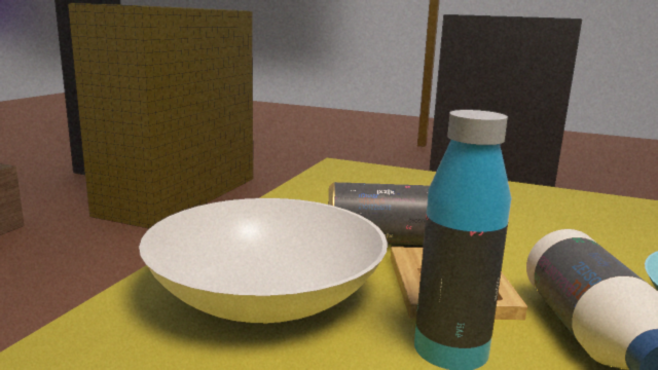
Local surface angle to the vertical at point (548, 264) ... 26 degrees
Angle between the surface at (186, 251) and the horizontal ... 47 degrees
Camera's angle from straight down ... 73 degrees
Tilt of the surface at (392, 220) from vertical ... 8 degrees
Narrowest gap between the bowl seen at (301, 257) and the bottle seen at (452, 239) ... 0.029 m
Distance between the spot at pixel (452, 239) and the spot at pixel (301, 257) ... 0.170 m
